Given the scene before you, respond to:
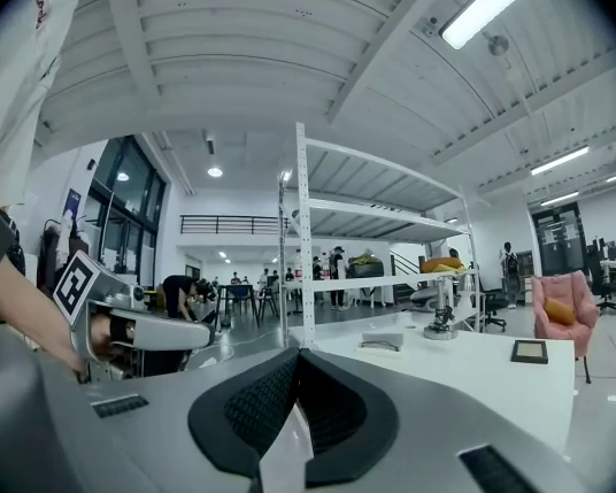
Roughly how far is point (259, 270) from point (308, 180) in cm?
538.8

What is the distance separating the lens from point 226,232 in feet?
20.270

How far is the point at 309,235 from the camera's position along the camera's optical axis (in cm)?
82.6

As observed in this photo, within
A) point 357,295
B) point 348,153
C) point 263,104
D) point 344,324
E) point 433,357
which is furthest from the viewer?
point 357,295

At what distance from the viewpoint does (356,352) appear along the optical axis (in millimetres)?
537

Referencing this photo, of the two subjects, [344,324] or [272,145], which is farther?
[272,145]

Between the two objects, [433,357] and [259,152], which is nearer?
[433,357]

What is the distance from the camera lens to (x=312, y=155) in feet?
3.559

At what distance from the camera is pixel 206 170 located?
5.193 metres

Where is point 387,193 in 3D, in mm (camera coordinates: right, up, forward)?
(787, 529, 1613)

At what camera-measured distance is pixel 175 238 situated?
530.6 cm

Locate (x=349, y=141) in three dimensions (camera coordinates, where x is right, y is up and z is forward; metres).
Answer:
(0.574, 1.434, 2.173)

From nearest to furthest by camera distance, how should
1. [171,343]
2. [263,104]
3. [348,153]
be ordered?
[171,343] → [348,153] → [263,104]

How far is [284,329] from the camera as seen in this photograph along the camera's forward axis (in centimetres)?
122.2

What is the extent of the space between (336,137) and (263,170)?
420.8 cm

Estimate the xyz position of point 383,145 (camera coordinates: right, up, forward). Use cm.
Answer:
(108.5, 147.1, 223.7)

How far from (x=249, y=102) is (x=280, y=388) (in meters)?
2.151

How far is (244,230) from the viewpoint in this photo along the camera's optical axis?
20.669 ft

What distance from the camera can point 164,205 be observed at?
4.767 meters

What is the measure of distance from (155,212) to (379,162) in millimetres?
6495

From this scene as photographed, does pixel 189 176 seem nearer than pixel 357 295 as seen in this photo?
No

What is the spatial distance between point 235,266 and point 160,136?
4.853 m

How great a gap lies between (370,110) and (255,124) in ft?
4.280
